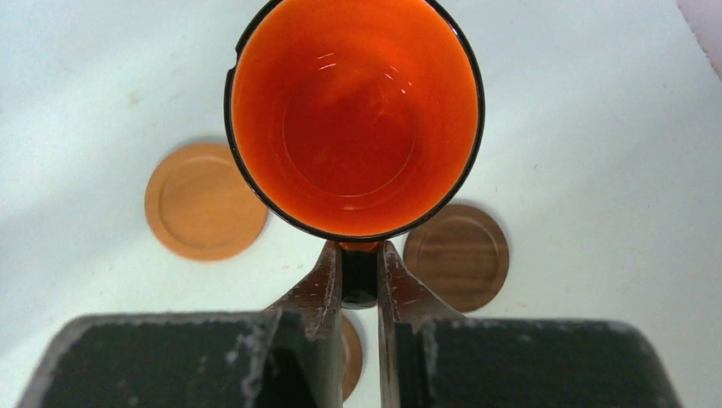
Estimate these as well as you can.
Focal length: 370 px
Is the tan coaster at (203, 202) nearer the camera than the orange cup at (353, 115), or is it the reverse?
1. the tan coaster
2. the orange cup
2
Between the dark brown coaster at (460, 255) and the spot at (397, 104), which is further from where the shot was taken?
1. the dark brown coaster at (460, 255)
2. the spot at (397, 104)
1
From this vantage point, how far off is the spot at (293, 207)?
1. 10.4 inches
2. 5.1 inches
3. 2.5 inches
2
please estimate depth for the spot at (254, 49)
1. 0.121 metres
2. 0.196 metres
1
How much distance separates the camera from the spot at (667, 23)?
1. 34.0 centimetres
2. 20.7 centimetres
1
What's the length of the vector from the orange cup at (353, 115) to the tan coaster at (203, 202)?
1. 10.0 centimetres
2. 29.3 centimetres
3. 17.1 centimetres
3
